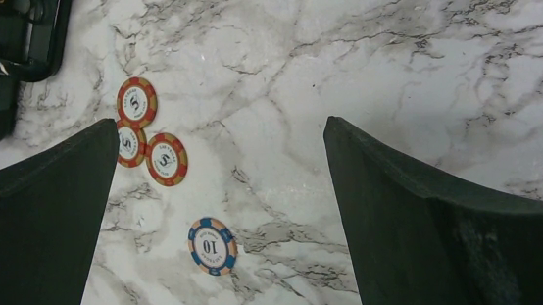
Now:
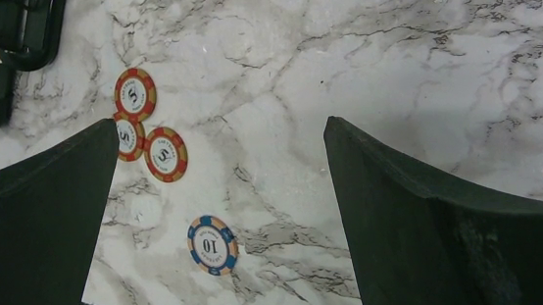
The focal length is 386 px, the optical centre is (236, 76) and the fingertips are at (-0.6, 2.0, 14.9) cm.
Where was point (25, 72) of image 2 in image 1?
[30, 83]
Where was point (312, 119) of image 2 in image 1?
[305, 121]
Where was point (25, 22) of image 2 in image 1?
[31, 35]
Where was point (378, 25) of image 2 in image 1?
[364, 31]
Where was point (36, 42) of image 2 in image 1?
[41, 54]
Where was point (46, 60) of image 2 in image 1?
[50, 71]
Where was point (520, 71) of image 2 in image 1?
[493, 70]
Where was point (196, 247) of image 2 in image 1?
[197, 248]
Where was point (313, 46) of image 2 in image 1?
[304, 52]
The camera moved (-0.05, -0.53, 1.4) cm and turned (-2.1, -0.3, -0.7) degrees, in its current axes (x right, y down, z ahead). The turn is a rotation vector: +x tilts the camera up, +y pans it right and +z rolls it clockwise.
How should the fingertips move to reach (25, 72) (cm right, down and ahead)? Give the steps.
Same point in image 1: (30, 83)
Lens distortion: small
Corrected for the turn = (30, 83) rotated by (2.1, 0.3, 0.7) degrees = (33, 66)
Shift in x = 33 − 25 = 8 px, too small to triangulate
Depth ≈ 33.8 cm
Right of the camera ≈ -18.7 cm
Down from the camera ≈ -0.4 cm
From the fingertips = (right, down, depth) − fingertips = (-18.7, -0.4, 33.8) − (-0.6, 2.0, 14.9) = (-18.1, -2.4, 18.9) cm
Would closing now pinch that exact spot? no
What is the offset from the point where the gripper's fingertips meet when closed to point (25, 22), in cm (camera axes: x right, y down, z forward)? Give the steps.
Same point in image 1: (31, 35)
Lens distortion: small
Corrected for the turn = (31, 35) rotated by (2.1, 0.3, 0.7) degrees = (33, 18)
Shift in x = 33 − 25 = 8 px, too small to triangulate
Depth ≈ 32.5 cm
Right of the camera = (x − centre x) × depth ÷ focal length = (25 − 236) × 32.5 ÷ 386 = -17.8 cm
Down from the camera = (y − centre y) × depth ÷ focal length = (22 − 76) × 32.5 ÷ 386 = -4.5 cm
From the fingertips = (right, down, depth) − fingertips = (-17.8, -4.5, 32.5) − (-0.6, 2.0, 14.9) = (-17.2, -6.5, 17.6) cm
Would closing now pinch that exact spot? no
